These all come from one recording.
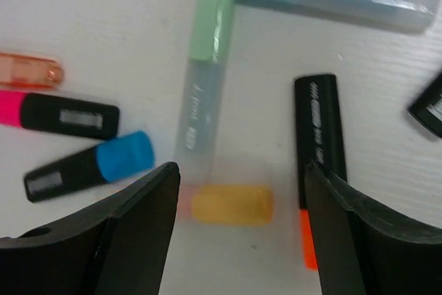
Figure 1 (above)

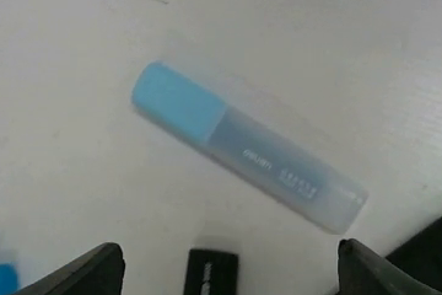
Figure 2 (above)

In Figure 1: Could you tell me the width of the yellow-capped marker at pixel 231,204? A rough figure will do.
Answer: 23 millimetres or so.
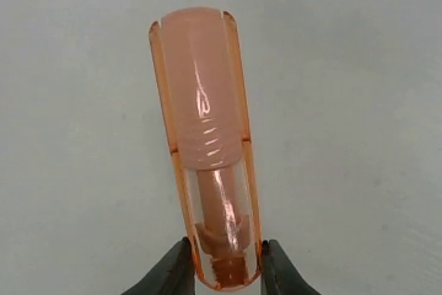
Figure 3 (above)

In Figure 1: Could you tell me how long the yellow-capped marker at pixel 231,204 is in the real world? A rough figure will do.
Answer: Estimated 48 millimetres.
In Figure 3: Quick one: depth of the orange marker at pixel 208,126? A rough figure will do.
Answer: 144 millimetres or so.
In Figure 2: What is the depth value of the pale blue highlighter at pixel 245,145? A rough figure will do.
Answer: Close to 212 millimetres.
